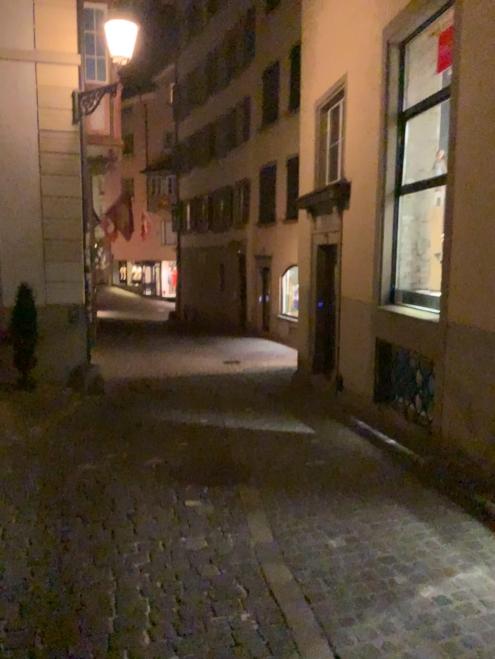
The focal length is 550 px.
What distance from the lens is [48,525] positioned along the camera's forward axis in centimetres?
360

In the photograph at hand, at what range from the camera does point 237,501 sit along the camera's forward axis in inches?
162

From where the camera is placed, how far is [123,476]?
4.62 meters

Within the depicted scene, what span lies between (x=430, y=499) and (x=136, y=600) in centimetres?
233

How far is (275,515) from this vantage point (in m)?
3.87

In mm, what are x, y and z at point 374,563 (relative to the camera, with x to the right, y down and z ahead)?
(733, 1391, 3160)

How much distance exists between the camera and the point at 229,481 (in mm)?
4578

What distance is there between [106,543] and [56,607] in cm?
69

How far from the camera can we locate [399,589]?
2891 millimetres

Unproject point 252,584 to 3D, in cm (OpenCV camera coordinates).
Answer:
(3, 142, 298)

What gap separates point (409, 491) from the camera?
426 cm

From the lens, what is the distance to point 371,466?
15.9ft

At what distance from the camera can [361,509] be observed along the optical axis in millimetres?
3906

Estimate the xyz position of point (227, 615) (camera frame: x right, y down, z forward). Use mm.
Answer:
(-95, 1424, 2666)
